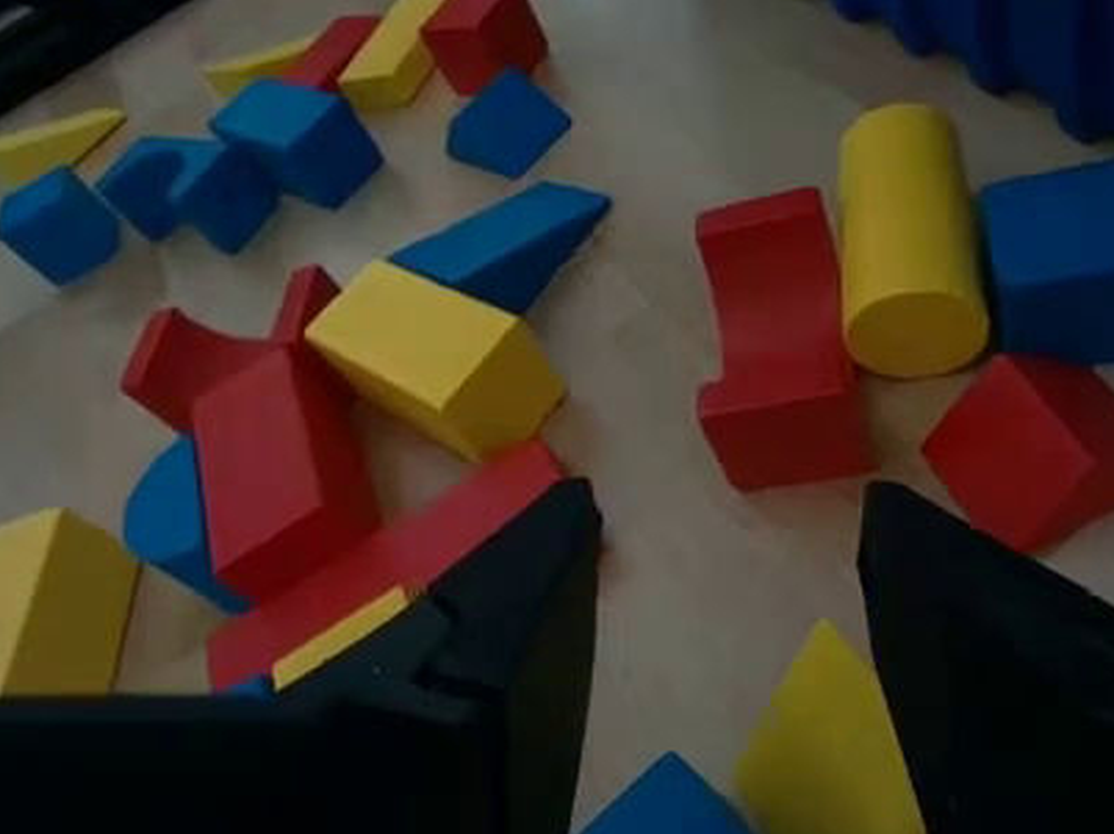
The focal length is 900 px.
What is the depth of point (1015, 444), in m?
0.17
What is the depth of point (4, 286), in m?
0.38
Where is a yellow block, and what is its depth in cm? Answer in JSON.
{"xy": [910, 278], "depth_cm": 18.1}
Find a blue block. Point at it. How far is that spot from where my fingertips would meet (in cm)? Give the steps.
Where the fingertips would meet: at (732, 517), depth ≈ 10.9 cm
Blue block: at (1076, 250), depth ≈ 17.1 cm
Ahead = object depth - fingertip depth = 17.1 - 10.9 = 6.2 cm
Right of the fingertips ≈ 7.2 cm
Down from the fingertips ≈ -4.0 cm
Distance = sqrt(ahead^2 + right^2 + down^2) = sqrt(6.2^2 + 7.2^2 + (-4.0)^2) = 10.3 cm
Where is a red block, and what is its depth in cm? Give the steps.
Pixel: (1040, 450)
Opposite edges: (972, 382), (1098, 515)
Size in the image = sqrt((1098 - 972)^2 + (515 - 382)^2) = 183 px
Real size ≈ 3.3 cm
Distance from the camera = focal length * real size / size in the image = 900 * 3.3 / 183 = 16.2 cm
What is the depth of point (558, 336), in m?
0.25
